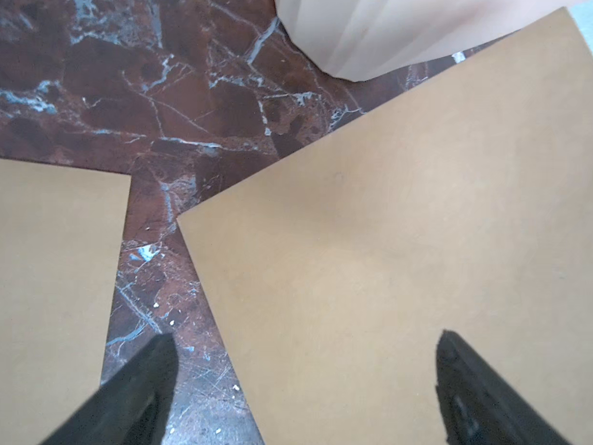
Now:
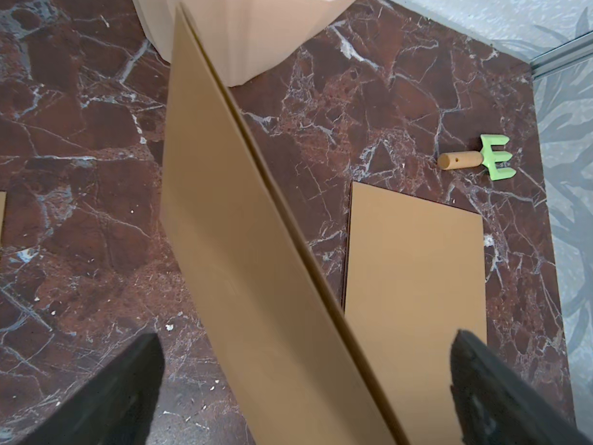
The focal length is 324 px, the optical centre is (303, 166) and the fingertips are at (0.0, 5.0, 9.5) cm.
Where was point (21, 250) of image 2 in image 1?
[143, 246]
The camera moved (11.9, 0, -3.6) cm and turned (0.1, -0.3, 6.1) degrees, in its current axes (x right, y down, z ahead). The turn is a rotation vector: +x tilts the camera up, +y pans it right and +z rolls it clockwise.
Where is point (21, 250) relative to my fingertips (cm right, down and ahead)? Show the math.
In image 1: (143, 246)
Lens distortion: small
With the camera's turn undone = (143, 246) rotated by (-0.1, 0.3, -6.1) degrees = (154, 263)
Shift in x = 154 - 21 = 133 px
Pixels from centre = 154 - 303 = -149 px
Depth = (focal length * move right - pixels from centre * move ahead) / shift = (324 * 11.9 - (-149) * (-3.6)) / 133 = (3855.6 - 536.4) / 133 = 3319.2 / 133 = 25.0 cm
Right of the camera ≈ -21.8 cm
Down from the camera ≈ 6.1 cm
Offset = (right, down, depth) - fingertips = (-21.8, 6.1, 25.0) - (0.0, 5.0, 9.5) = (-21.8, 1.1, 15.5) cm
Between the fingers? no
